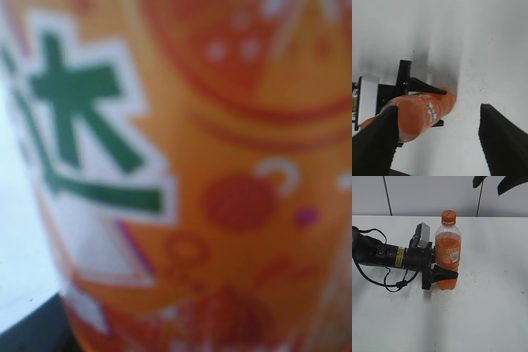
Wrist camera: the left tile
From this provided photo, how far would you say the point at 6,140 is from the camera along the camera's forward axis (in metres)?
0.308

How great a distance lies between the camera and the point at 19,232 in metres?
0.219

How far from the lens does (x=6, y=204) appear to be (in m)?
0.239

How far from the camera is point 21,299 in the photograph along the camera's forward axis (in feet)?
0.594

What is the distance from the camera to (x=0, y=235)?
21.7cm

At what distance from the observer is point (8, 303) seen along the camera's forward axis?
0.588ft

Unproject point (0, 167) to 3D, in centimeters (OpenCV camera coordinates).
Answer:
(-12.9, -0.6, 27.5)

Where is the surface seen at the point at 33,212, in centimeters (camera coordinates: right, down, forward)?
(-8.9, 2.3, 23.4)

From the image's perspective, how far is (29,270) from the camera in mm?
195

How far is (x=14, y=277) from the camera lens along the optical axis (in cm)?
19.2

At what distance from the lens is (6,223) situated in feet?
0.739
